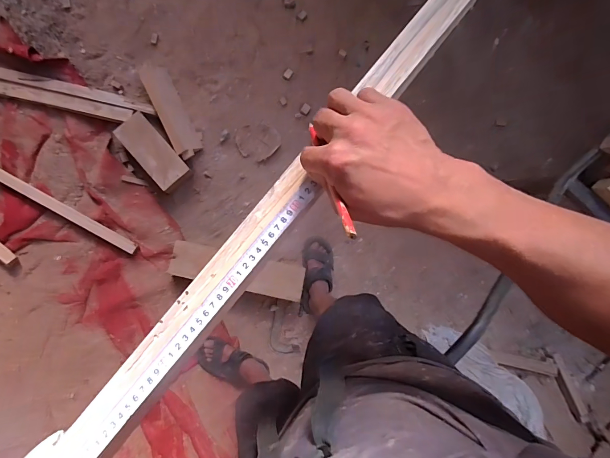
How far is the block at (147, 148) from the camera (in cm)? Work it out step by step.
Endpoints: (124, 121), (178, 183)
Real size ≈ 28.2 cm
Size in the image = √((178 - 124)² + (183 - 121)²) = 82 px
Focal length ≈ 350 px
Distance = focal length · real size / size in the image = 350 · 28.2 / 82 = 120.4 cm
